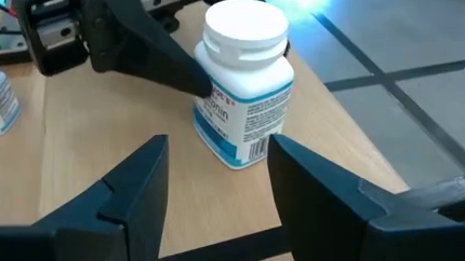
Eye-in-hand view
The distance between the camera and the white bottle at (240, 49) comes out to 15 centimeters.
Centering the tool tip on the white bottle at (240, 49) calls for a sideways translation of 1 centimeter right.
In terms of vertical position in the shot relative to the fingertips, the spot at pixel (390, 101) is further up.
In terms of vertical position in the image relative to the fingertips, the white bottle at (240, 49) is further up.
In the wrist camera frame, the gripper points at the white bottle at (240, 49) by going up.
